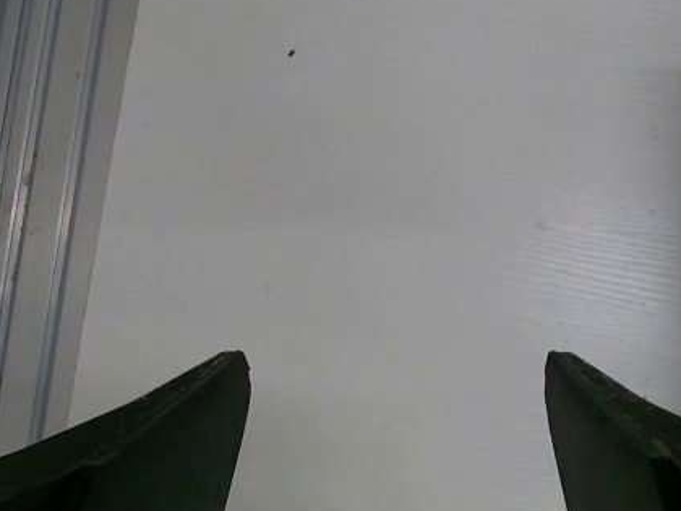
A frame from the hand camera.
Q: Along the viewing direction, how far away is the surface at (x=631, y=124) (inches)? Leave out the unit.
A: 13.4
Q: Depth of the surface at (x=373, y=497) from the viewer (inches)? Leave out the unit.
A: 13.2
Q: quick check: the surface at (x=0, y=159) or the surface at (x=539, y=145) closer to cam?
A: surface at (x=539, y=145)
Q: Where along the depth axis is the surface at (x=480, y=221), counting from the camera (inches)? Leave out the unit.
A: 13.6
